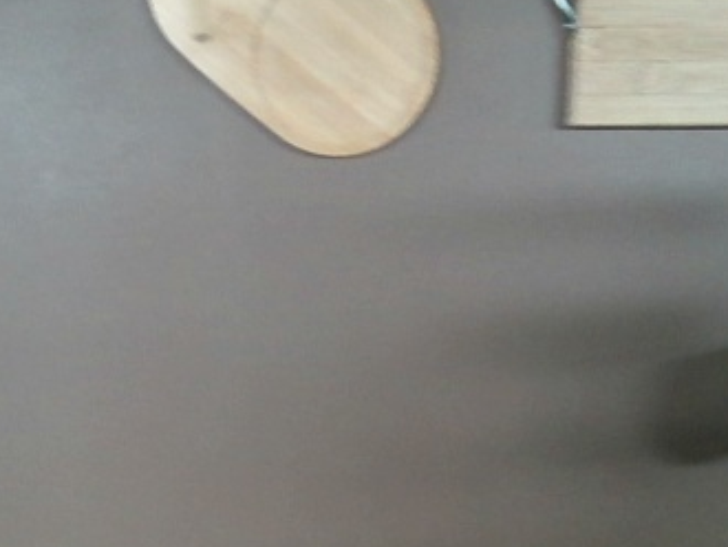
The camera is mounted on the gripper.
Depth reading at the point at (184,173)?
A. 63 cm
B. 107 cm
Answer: A.
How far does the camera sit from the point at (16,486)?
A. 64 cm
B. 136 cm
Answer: A.
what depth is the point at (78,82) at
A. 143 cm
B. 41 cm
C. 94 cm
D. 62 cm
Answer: D.
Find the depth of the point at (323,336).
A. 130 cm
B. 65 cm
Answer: B.
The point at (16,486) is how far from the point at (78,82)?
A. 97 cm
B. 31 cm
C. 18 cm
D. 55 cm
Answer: B.
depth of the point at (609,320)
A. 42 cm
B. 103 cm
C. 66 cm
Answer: C.
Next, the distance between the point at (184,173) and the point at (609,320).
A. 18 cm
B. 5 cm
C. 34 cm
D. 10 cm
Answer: C.
